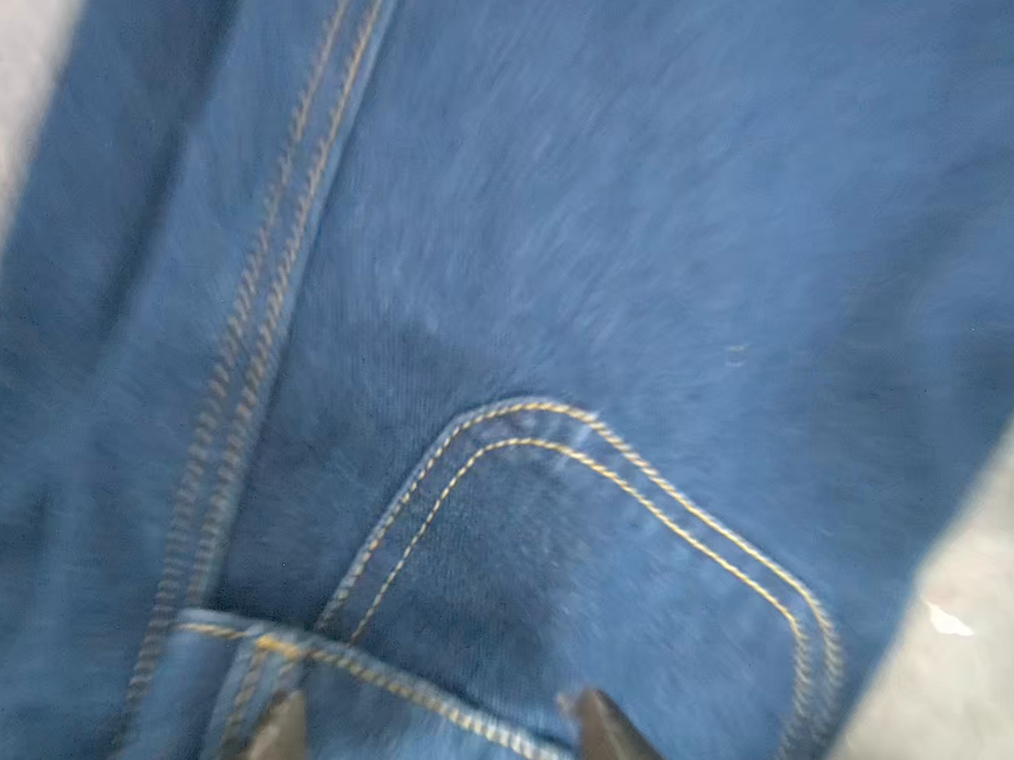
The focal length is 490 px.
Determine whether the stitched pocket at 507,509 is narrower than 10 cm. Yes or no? yes
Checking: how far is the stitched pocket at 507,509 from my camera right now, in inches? approx. 4.9 in
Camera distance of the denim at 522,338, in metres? approx. 0.114 m
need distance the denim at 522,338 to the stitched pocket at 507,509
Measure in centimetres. approx. 4.1 cm
